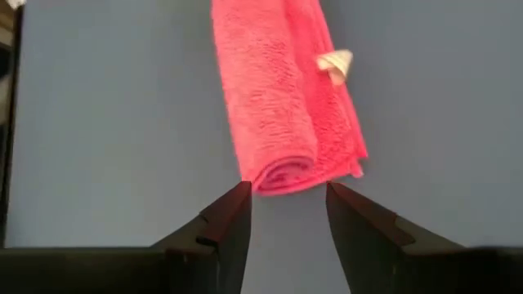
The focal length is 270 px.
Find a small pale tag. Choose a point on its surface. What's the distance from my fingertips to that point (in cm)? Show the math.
Where the fingertips would meet: pixel (287, 193), depth: about 10.9 cm
Small pale tag: pixel (335, 63), depth: about 15.7 cm
Ahead = object depth - fingertip depth = 15.7 - 10.9 = 4.8 cm
Right of the fingertips: about 3.3 cm
Down from the fingertips: about -6.9 cm
Total distance = sqrt(ahead^2 + right^2 + down^2) = sqrt(4.8^2 + 3.3^2 + (-6.9)^2) = 9.0 cm
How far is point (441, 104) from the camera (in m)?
0.145
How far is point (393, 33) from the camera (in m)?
0.162
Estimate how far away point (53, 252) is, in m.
0.034
